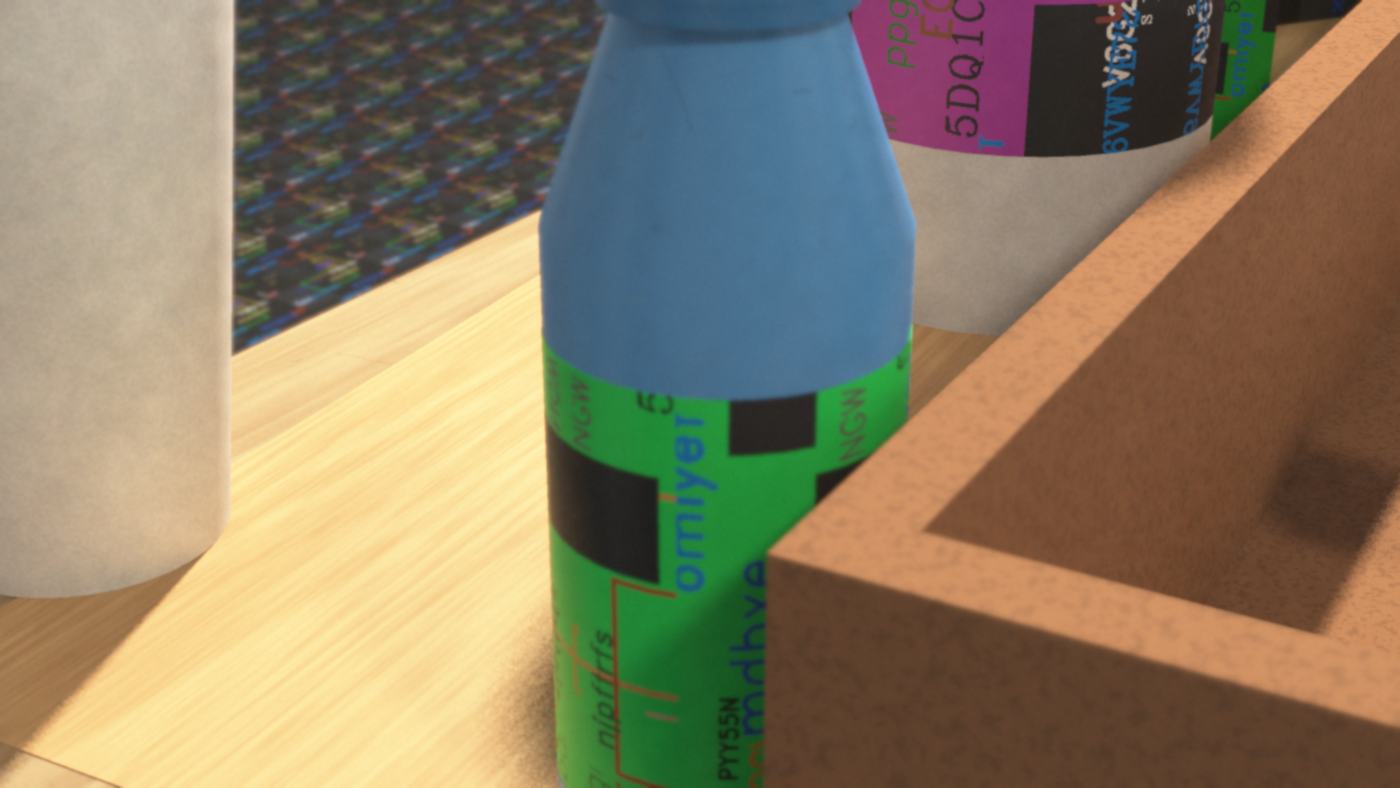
Prompt: What's the distance to the spot at (1059, 471) from the camera position?
Response: 9.4 in

Prompt: What's the distance to the spot at (545, 763) from the camera position?
Response: 11.6 in

Prompt: What's the distance to the spot at (695, 525) from the camera position?
Response: 9.1 in

Prompt: What's the distance to the spot at (1146, 318) from the camera position?
Response: 10.2 in

Prompt: What's the distance to the spot at (1215, 687) from the camera position?
Response: 7.0 in

Prompt: What's the distance to the spot at (855, 607) from the camera position?
Response: 7.7 in

